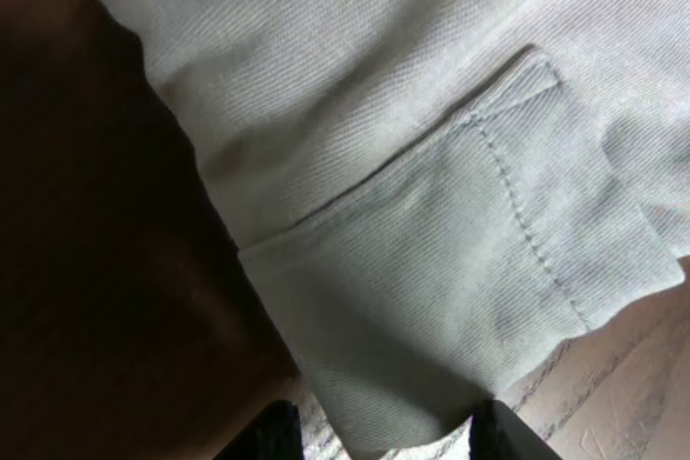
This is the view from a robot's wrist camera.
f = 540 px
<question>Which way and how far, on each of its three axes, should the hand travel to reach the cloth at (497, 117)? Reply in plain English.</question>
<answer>1 inch right, 2 inches up and 0 inches forward in the hand's frame.</answer>
